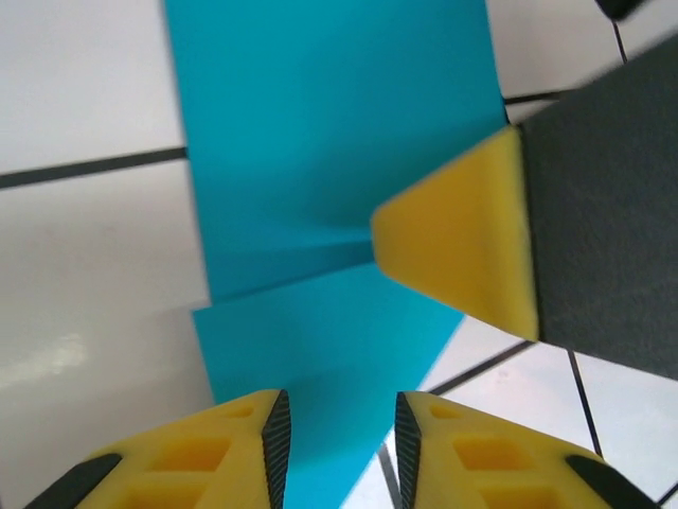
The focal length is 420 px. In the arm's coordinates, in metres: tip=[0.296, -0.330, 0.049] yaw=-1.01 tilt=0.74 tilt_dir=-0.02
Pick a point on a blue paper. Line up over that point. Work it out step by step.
Blue paper: at (321, 106)
Where the gripper would land: (286, 384)
Offset right in the picture ~ 0.011 m
Offset up in the picture ~ 0.091 m
Picture right, in the arm's axes = (cos(yaw), sin(yaw)) = (cos(-1.01), sin(-1.01)) = (0.532, -0.847)
Picture up, in the arm's axes = (-sin(yaw), cos(yaw)) = (0.847, 0.532)
Move = offset right * picture right + offset up * picture up = 0.011 * (0.532, -0.847) + 0.091 * (0.847, 0.532) = (0.083, 0.039) m
Goal = tip + move = (0.296, -0.330) + (0.083, 0.039) = (0.379, -0.291) m
Length of the move = sqrt(0.083**2 + 0.039**2) = 0.092 m
Lined up before moving (within 0.02 m)? 0.092 >= 0.02, so no
